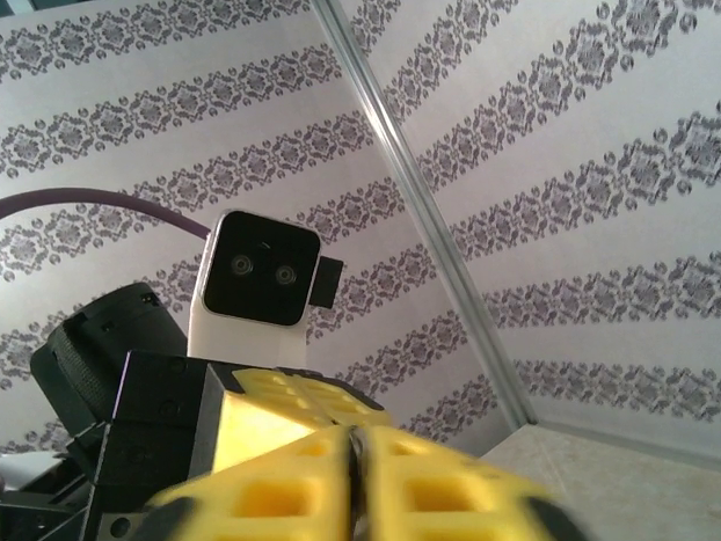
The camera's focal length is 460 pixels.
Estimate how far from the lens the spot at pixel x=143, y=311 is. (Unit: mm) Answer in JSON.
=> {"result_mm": 234}
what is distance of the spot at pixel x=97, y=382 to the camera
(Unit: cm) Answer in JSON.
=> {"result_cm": 21.4}
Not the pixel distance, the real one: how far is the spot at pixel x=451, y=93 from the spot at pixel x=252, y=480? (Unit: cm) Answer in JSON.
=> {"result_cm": 69.8}
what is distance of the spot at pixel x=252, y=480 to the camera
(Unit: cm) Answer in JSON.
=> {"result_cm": 6.9}
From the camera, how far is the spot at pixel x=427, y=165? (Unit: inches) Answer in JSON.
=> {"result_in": 31.8}
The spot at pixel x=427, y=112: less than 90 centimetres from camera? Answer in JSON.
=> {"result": true}
